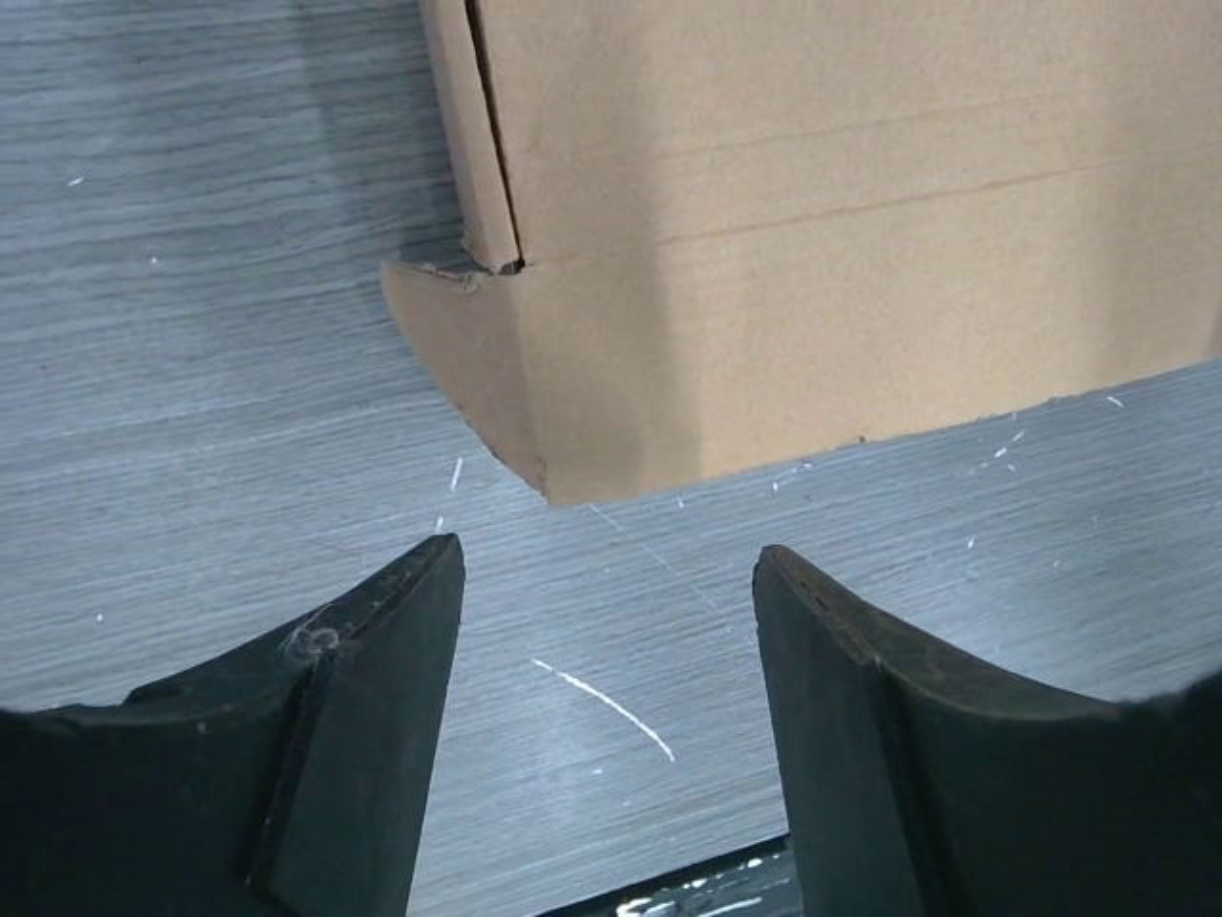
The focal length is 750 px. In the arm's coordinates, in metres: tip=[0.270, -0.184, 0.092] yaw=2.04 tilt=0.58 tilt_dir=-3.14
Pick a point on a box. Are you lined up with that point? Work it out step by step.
Box: pixel (774, 230)
Spot straight below the gripper: (576, 506)
Error right in the image: about 0.042 m
Error up in the image: about 0.059 m
Image right, in the arm's axes = (cos(yaw), sin(yaw)) = (cos(2.04), sin(2.04)) = (-0.452, 0.892)
Image up, in the arm's axes = (-sin(yaw), cos(yaw)) = (-0.892, -0.452)
Move = error right * image right + error up * image up = 0.042 * (-0.452, 0.892) + 0.059 * (-0.892, -0.452) = (-0.072, 0.011) m
Goal = tip + move = (0.270, -0.184) + (-0.072, 0.011) = (0.198, -0.173) m
Distance to move = sqrt((-0.072)^2 + 0.011^2) = 0.073 m
Lined up (within 0.02 m)? 0.073 >= 0.02, so no
